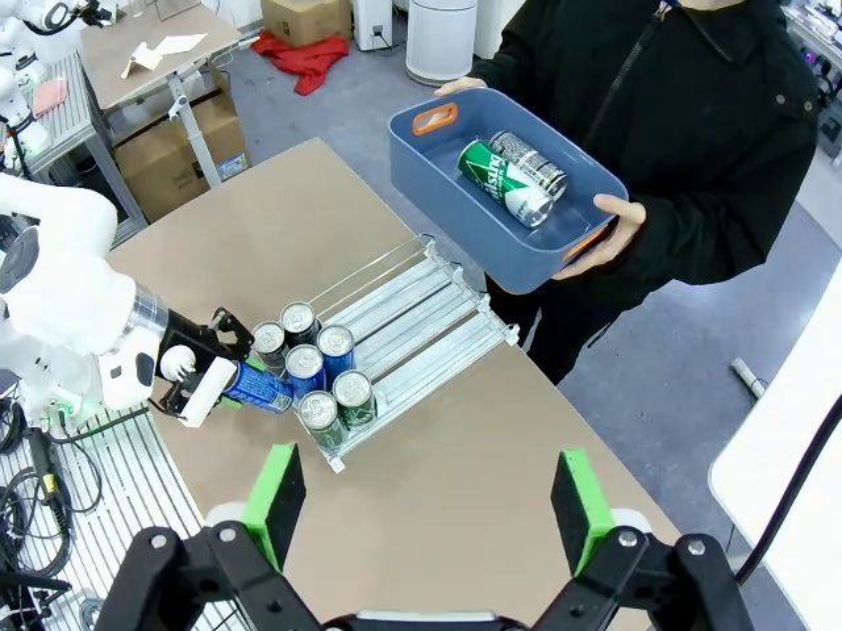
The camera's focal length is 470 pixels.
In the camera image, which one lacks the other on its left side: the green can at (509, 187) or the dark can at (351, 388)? the dark can
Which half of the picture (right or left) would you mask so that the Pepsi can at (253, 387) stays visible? right
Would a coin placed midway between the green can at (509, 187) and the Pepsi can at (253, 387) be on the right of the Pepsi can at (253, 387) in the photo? yes
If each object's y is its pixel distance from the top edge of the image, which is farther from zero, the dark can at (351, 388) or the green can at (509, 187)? the dark can
